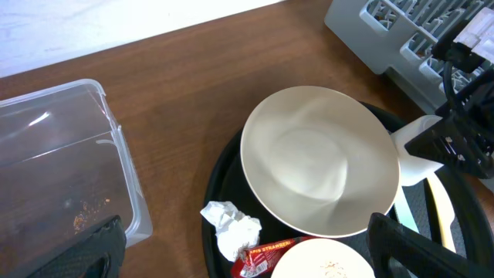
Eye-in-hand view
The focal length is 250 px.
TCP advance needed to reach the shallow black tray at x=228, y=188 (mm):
197
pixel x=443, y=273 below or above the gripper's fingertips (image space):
below
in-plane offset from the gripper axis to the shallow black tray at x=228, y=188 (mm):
left: 26, then down: 131
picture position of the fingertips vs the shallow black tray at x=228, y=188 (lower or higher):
lower
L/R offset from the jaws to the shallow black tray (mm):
left: 26
